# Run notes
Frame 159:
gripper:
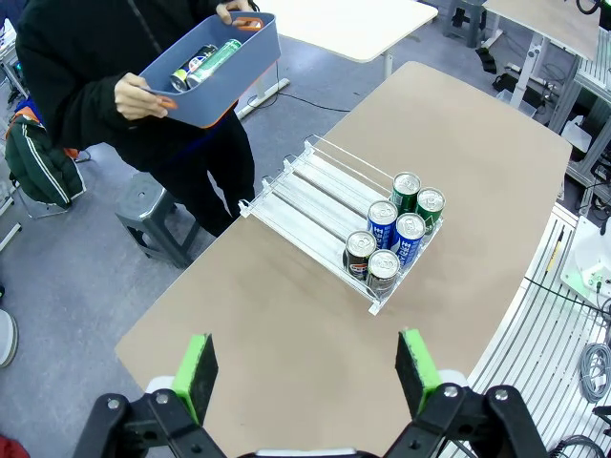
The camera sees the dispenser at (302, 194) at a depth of 0.78 meters.
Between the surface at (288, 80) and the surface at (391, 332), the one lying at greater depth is the surface at (288, 80).
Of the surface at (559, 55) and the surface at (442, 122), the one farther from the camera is the surface at (559, 55).
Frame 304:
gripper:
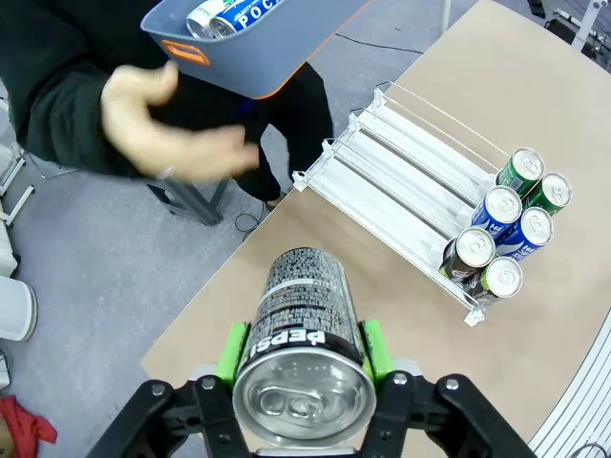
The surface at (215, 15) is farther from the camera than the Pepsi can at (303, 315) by 0.23 meters.
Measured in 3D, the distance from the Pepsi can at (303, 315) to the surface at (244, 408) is 0.04 meters.
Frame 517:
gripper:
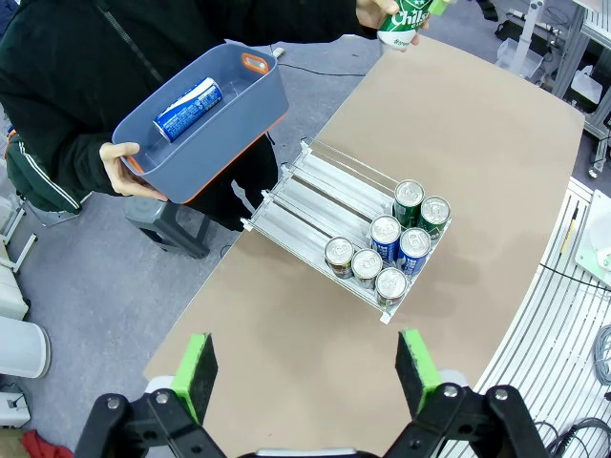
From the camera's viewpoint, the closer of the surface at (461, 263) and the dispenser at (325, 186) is the surface at (461, 263).
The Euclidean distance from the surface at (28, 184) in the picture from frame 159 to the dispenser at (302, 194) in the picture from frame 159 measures 1.93 meters.
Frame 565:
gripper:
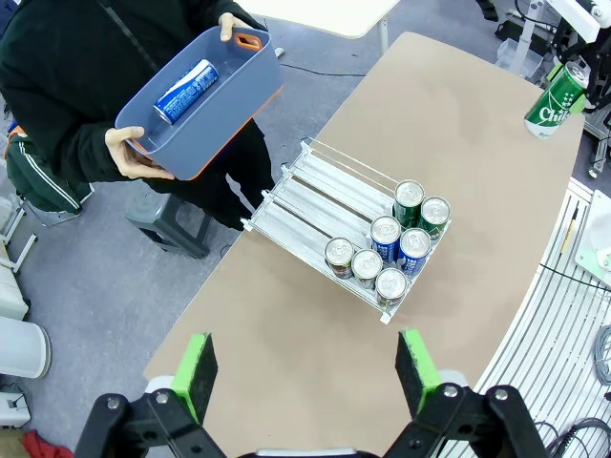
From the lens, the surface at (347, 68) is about 2.05 meters away.
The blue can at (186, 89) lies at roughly 0.58 meters from the camera.
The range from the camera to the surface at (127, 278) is 1.83 meters.
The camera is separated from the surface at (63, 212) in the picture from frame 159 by 2.03 meters.
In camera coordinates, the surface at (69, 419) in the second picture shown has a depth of 1.39 meters.
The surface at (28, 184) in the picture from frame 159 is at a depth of 1.62 meters.
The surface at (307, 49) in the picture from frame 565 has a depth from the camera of 2.18 meters.
